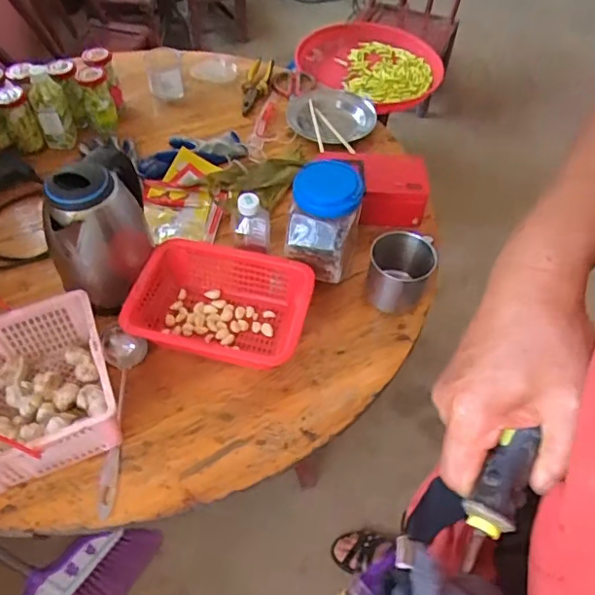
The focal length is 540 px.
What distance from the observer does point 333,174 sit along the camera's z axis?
79.5 cm

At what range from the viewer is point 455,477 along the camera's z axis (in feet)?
0.96

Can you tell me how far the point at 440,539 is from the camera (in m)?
0.37

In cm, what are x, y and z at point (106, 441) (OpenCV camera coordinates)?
(-24.9, 18.9, 70.5)

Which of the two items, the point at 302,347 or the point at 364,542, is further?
the point at 364,542

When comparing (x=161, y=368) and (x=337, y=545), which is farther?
(x=337, y=545)

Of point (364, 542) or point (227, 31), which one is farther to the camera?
point (227, 31)

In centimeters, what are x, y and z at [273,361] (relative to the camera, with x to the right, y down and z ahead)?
(-3.2, 8.6, 72.7)

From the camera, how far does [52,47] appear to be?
1.71 m

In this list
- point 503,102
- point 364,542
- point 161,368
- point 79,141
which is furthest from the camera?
point 503,102

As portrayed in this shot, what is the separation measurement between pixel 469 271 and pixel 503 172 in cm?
76.9

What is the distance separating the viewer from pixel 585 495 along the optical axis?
0.24 m

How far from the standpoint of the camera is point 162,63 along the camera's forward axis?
115.4 centimetres

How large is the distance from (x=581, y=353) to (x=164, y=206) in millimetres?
827

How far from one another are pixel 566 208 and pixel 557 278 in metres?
0.04

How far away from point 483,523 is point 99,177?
65.6 cm

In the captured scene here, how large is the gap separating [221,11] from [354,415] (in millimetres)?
1981

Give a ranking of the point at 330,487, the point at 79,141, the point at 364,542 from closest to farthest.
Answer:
1. the point at 79,141
2. the point at 364,542
3. the point at 330,487

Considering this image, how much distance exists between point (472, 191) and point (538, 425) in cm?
187.0

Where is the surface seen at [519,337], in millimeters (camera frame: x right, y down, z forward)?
(114, 21, 276)

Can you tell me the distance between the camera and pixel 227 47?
86.03 inches

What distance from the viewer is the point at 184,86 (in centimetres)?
119.4

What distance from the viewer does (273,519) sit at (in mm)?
1303
